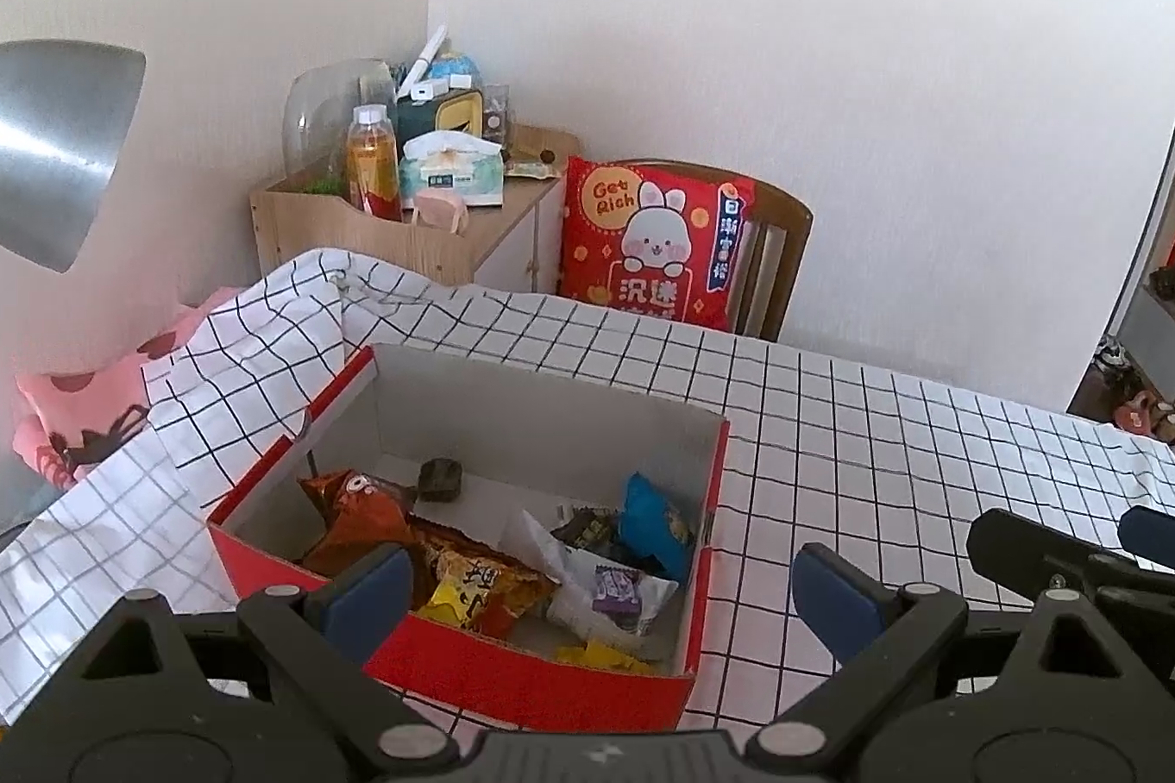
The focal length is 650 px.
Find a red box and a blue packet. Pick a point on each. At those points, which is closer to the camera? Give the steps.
Red box: at (540, 442), depth ≈ 49.3 cm
Blue packet: at (655, 529), depth ≈ 42.3 cm
Depths: 42.3 < 49.3
Closer to the camera: blue packet
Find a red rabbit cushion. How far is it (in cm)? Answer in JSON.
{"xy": [650, 241], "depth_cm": 117.1}
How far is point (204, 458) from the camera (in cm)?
48.2
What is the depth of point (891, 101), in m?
1.067
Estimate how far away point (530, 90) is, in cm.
121.0
